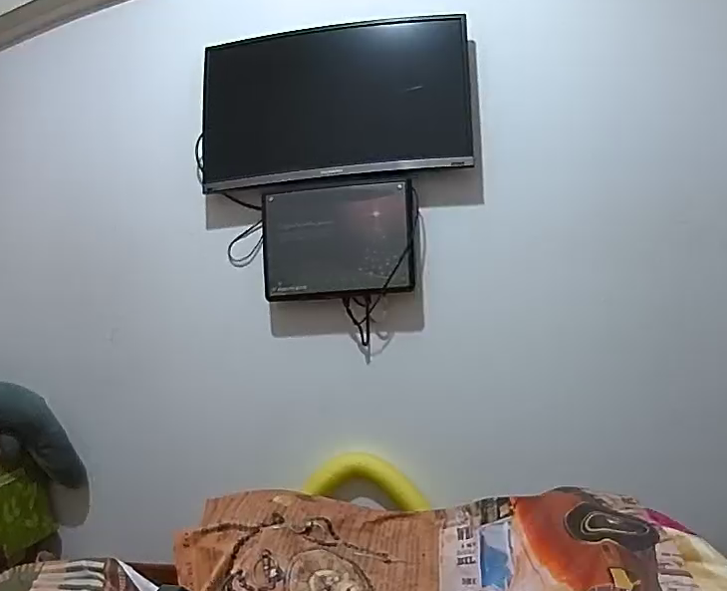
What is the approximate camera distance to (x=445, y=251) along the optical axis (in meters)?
1.58

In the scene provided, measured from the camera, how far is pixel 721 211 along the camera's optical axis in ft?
4.79

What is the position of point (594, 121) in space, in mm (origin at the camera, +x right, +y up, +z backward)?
(588, 486, -1519)

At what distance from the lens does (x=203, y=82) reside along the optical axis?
169.5 centimetres

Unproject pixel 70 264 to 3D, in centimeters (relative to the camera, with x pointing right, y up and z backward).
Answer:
(-90.8, 13.2, -176.0)

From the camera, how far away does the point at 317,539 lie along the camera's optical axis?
0.84 m

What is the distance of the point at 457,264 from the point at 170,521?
111.8 centimetres

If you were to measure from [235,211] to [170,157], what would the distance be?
275mm

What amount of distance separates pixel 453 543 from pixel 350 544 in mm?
170

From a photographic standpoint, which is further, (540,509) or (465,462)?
(465,462)

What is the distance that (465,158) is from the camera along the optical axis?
1.50 m

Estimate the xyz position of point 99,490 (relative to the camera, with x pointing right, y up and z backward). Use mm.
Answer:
(-850, -564, -1742)

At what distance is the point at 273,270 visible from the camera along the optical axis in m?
1.57

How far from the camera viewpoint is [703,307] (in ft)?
4.81

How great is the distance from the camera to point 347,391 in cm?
161.8

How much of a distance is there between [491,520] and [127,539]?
1.29 metres

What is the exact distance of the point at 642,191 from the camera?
1497 mm

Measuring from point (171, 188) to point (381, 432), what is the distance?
91.2cm

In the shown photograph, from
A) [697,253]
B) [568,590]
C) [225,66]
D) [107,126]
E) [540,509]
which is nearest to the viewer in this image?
[568,590]

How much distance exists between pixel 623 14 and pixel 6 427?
205.9 cm

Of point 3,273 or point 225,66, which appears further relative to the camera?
point 3,273

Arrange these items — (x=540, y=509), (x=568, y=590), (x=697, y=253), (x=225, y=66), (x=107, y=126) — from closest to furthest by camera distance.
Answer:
1. (x=568, y=590)
2. (x=540, y=509)
3. (x=697, y=253)
4. (x=225, y=66)
5. (x=107, y=126)

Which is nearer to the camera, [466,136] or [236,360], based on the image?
[466,136]
